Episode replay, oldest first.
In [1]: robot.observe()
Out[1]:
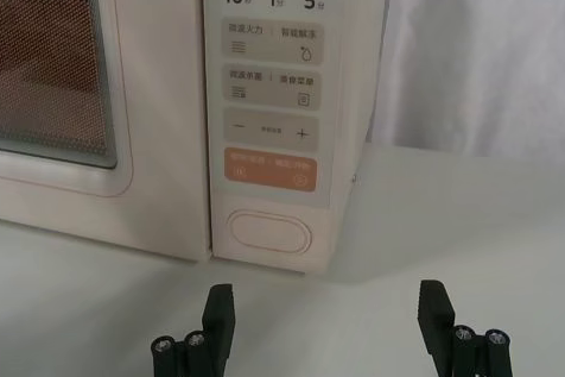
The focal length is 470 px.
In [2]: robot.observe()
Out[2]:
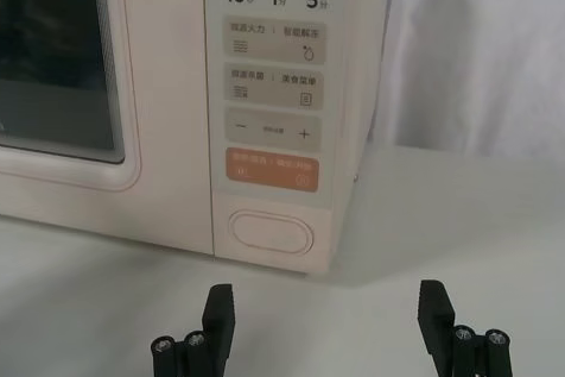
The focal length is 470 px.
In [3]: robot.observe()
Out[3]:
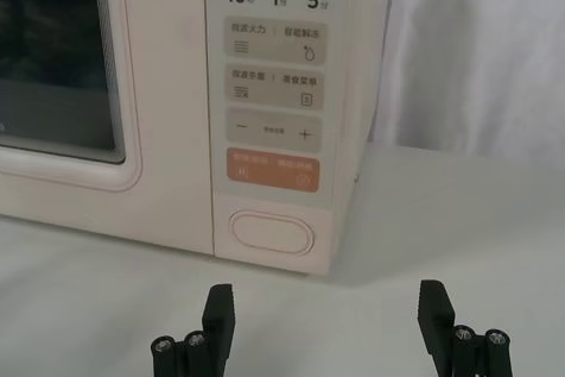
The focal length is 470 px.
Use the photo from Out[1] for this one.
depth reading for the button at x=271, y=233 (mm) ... 309
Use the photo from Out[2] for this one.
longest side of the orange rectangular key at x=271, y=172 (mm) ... 59
